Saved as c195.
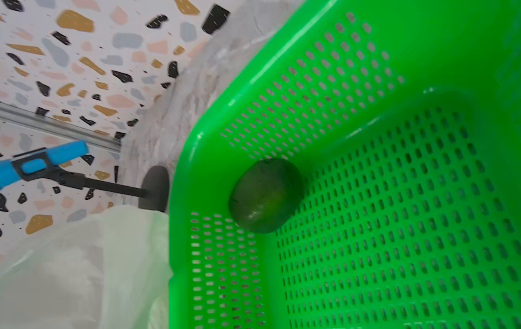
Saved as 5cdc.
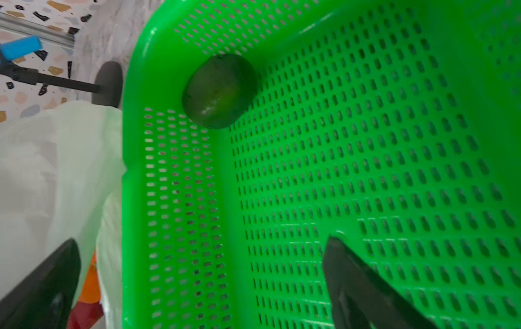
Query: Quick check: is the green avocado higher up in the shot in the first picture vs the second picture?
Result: no
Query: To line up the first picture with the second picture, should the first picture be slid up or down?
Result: up
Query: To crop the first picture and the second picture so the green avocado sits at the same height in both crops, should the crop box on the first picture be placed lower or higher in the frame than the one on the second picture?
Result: lower
